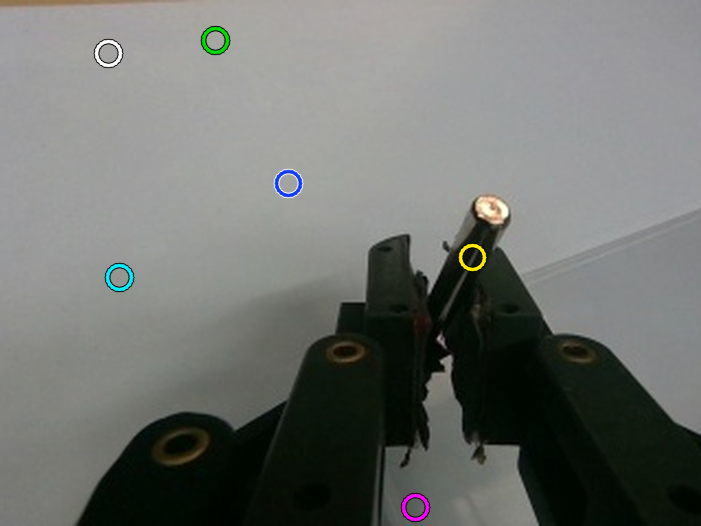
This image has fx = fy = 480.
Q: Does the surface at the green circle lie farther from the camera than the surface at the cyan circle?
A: Yes.
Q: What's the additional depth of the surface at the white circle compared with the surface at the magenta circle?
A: About 7.2cm.
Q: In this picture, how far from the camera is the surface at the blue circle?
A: About 15.6cm.
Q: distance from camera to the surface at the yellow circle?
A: About 8.1cm.
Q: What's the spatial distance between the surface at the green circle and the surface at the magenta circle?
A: About 18.1cm.
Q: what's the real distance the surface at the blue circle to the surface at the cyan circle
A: About 5.7cm.
